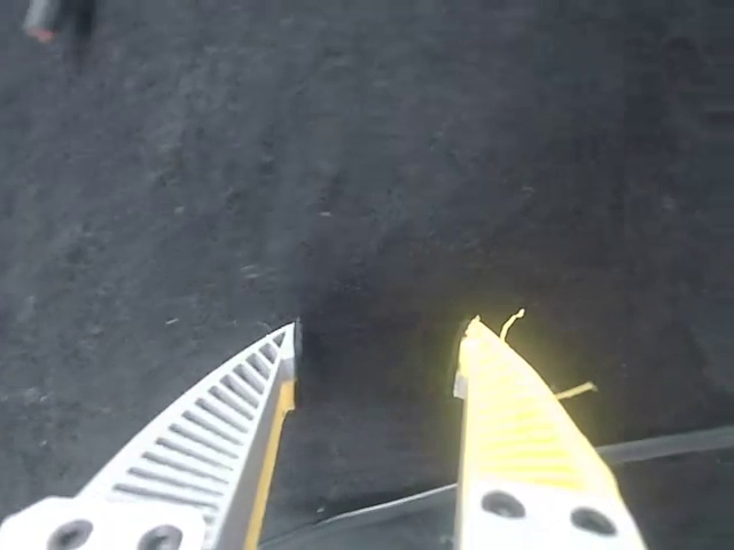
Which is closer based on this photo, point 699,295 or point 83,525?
point 83,525

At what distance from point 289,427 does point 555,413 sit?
6.4cm

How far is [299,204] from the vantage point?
4.59 inches

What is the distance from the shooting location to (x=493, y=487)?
75 millimetres

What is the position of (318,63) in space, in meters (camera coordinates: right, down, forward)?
(-0.008, -0.043, 0.111)

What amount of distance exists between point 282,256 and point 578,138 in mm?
70

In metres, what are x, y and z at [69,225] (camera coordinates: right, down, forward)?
(-0.064, -0.010, 0.117)

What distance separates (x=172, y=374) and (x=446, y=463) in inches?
2.75

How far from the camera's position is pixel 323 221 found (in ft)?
0.385

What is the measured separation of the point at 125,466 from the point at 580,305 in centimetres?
9.9

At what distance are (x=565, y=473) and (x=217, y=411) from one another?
5.9 cm

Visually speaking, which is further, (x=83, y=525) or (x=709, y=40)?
(x=709, y=40)

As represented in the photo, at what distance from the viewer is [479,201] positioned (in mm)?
117

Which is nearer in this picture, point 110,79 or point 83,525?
point 83,525

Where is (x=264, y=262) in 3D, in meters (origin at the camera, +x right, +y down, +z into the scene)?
(-0.020, -0.001, 0.119)

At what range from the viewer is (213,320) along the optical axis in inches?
4.78

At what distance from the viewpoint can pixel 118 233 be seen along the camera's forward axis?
0.385 ft

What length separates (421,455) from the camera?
128 millimetres

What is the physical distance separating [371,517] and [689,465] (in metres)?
0.080

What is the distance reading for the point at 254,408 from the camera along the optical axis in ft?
0.316

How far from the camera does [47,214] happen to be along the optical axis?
11.7cm
